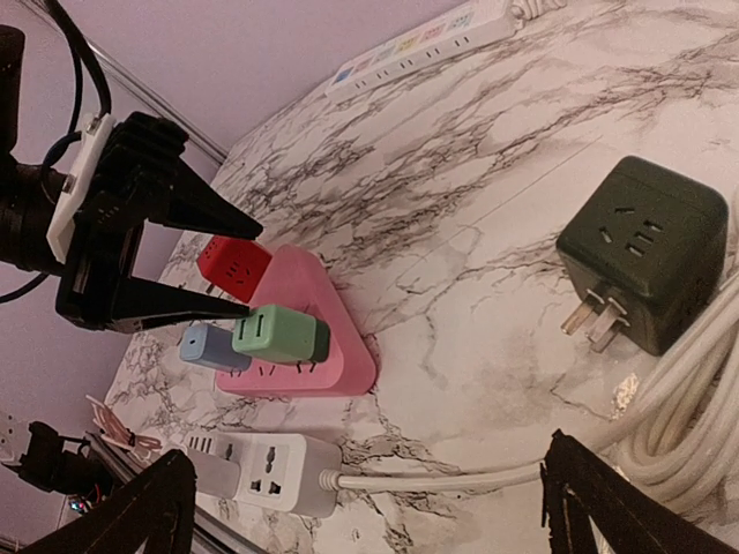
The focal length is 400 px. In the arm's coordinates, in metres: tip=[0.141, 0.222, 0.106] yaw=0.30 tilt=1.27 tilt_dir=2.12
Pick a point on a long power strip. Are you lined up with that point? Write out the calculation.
Long power strip: at (478, 23)
Spot straight below the gripper: (505, 502)
Error right in the picture ≈ 0.112 m, after correcting for the viewing angle (in raw pixels, the point is left of the landing spot)
Error up in the picture ≈ 0.421 m
Picture right, in the arm's axes = (cos(yaw), sin(yaw)) = (cos(0.30), sin(0.30)) = (0.955, 0.296)
Picture up, in the arm's axes = (-sin(yaw), cos(yaw)) = (-0.296, 0.955)
Move = error right × picture right + error up × picture up = 0.112 × (0.955, 0.296) + 0.421 × (-0.296, 0.955) = (-0.018, 0.435) m
New position = tip + move = (0.141, 0.222) + (-0.018, 0.435) = (0.123, 0.657) m
Distance to move = √((-0.018)² + 0.435²) = 0.435 m
Lined up (within 0.02 m)? 0.435 ≥ 0.02, so no
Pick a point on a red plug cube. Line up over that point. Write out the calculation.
Red plug cube: at (234, 264)
Spot straight below the gripper: (505, 502)
Error right in the picture ≈ -0.212 m
Error up in the picture ≈ 0.247 m
Picture right, in the arm's axes = (cos(yaw), sin(yaw)) = (cos(0.30), sin(0.30)) = (0.955, 0.296)
Picture up, in the arm's axes = (-sin(yaw), cos(yaw)) = (-0.296, 0.955)
Move = error right × picture right + error up × picture up = -0.212 × (0.955, 0.296) + 0.247 × (-0.296, 0.955) = (-0.276, 0.173) m
New position = tip + move = (0.141, 0.222) + (-0.276, 0.173) = (-0.135, 0.395) m
Distance to move = √((-0.276)² + 0.173²) = 0.326 m
Lined up before the move (within 0.02 m)? 0.326 ≥ 0.02, so no
